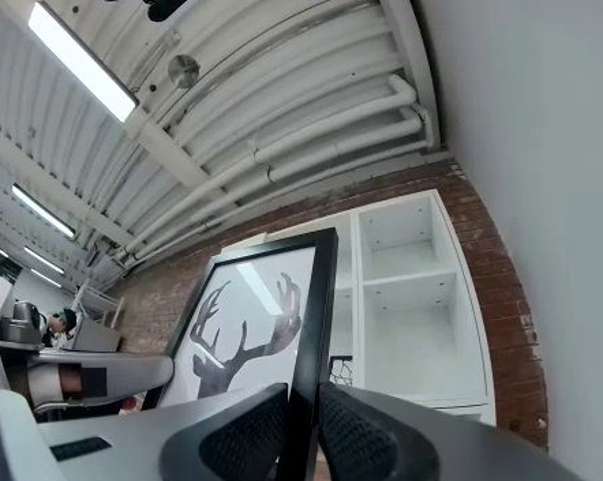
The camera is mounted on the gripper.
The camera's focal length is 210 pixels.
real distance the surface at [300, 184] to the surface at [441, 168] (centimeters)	93.6
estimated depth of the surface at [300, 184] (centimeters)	149.2
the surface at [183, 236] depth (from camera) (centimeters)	206.5
